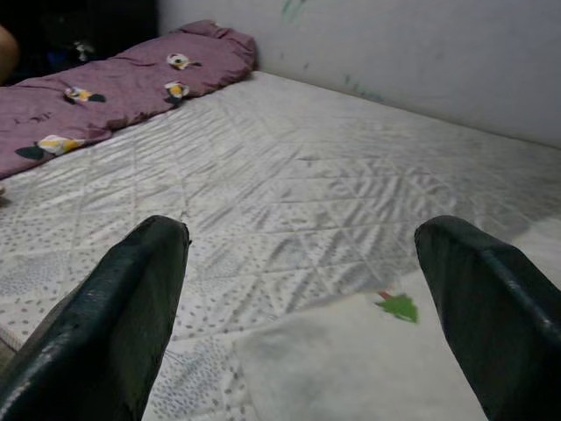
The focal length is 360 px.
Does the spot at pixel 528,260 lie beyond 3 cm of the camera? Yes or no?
yes
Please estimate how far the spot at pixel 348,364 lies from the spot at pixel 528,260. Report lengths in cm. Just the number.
32.6
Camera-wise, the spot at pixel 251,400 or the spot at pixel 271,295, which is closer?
spot at pixel 251,400
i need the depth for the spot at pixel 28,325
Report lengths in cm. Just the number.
46.3
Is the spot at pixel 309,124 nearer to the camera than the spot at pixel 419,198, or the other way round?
spot at pixel 419,198
